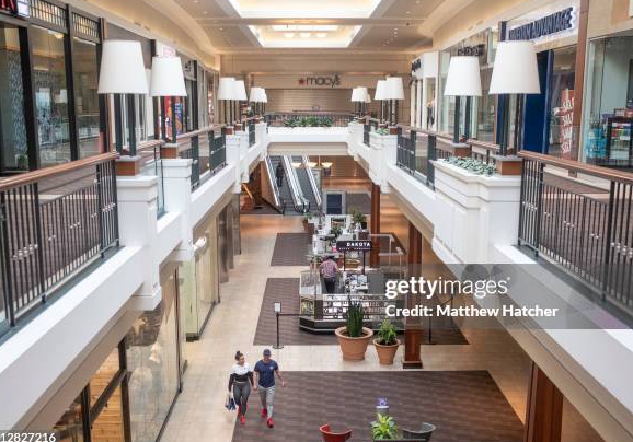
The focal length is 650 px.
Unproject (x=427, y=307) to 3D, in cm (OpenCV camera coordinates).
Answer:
(238, 186, 1384)

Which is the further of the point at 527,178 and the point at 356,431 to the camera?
the point at 356,431

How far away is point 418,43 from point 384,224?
27.2 ft

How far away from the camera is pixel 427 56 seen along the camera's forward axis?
24915 millimetres

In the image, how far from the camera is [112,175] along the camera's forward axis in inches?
213

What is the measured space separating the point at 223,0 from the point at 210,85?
14.6 metres

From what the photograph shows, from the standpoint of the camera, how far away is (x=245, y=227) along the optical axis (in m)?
28.0

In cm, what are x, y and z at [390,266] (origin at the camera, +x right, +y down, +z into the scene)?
(200, 123, 1752)

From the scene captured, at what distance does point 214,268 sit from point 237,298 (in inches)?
57.6

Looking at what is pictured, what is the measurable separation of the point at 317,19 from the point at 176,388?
43.9 feet

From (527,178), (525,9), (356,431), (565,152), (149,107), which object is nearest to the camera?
(527,178)

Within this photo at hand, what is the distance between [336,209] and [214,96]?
1024 centimetres

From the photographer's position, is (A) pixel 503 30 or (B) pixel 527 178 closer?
(B) pixel 527 178

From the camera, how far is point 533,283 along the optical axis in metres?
5.07

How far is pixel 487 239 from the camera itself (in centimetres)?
584

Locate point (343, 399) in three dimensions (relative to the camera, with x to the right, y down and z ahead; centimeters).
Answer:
(46, 310, 1119)

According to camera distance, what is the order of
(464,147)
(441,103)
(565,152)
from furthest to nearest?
(441,103)
(565,152)
(464,147)

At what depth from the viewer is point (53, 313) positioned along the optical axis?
388 centimetres

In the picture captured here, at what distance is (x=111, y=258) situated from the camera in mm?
5138

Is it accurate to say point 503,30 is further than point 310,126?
No

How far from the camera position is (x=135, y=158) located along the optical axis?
5.56 metres

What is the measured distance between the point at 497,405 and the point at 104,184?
8.28 meters

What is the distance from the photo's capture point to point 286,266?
2061 cm
